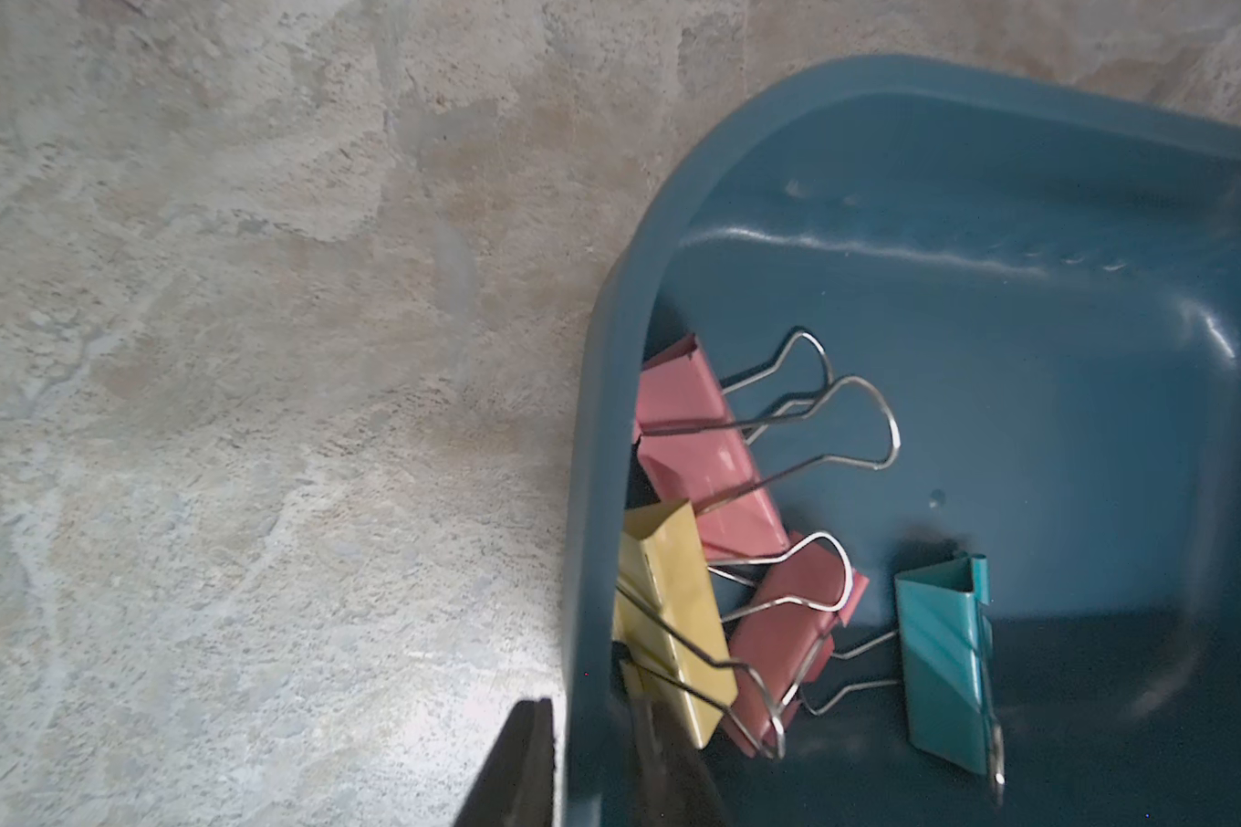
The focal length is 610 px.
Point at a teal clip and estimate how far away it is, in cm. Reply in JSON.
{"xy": [941, 591], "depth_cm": 16.5}
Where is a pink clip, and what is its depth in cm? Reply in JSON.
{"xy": [697, 466], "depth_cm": 14.1}
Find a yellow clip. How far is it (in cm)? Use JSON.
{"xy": [666, 577], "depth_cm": 13.3}
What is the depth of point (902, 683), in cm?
17.1
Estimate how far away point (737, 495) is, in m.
0.137
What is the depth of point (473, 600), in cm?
14.8
